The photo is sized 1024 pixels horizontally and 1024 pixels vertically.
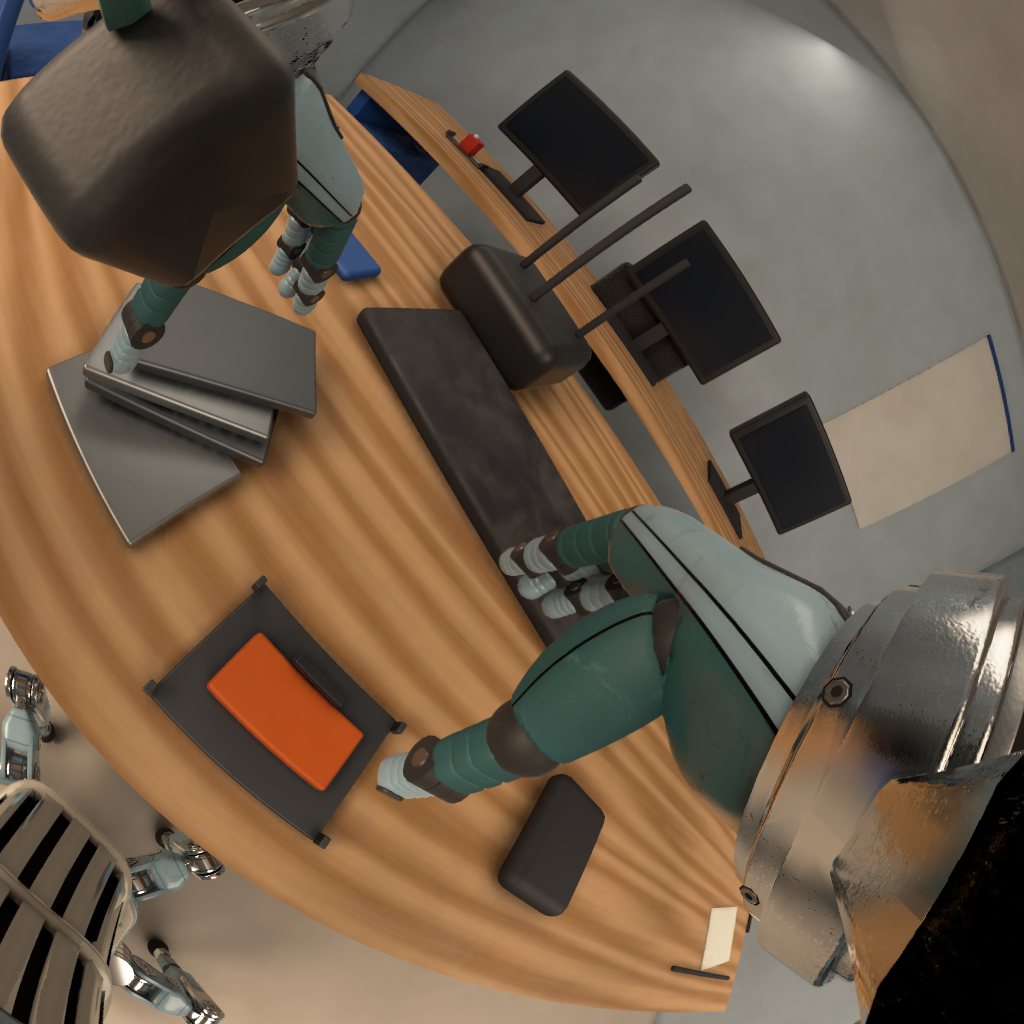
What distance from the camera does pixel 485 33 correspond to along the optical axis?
53.05 inches

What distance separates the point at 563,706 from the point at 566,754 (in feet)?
0.040

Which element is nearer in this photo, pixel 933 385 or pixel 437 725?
pixel 437 725

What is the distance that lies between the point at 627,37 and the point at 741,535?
238.9 centimetres

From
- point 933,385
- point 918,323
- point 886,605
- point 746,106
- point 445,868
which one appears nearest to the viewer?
point 886,605

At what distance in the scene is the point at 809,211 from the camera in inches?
54.16

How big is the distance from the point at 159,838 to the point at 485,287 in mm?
1123

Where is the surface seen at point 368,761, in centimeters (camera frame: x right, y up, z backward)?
(-9.8, -17.1, -25.8)

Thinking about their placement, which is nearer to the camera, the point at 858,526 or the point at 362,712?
the point at 362,712

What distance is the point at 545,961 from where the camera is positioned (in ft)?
0.861

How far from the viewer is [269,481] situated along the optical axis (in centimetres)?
29.7

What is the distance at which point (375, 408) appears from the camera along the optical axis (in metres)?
0.407

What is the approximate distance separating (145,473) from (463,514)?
0.965 feet

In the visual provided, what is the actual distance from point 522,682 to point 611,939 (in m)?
0.516

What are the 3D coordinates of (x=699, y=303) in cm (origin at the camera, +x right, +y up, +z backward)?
(56.3, 62.7, -114.6)

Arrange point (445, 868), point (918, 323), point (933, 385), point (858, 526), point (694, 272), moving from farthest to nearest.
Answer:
point (858, 526) → point (933, 385) → point (918, 323) → point (694, 272) → point (445, 868)

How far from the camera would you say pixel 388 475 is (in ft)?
1.272

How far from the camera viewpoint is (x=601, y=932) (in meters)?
0.320

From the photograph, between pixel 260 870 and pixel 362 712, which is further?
pixel 362 712

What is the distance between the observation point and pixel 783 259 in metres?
1.558

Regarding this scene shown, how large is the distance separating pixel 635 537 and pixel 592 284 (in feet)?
4.703

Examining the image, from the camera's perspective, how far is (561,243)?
1.323 m

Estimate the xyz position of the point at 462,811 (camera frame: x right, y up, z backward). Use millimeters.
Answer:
(-40, -240, -297)
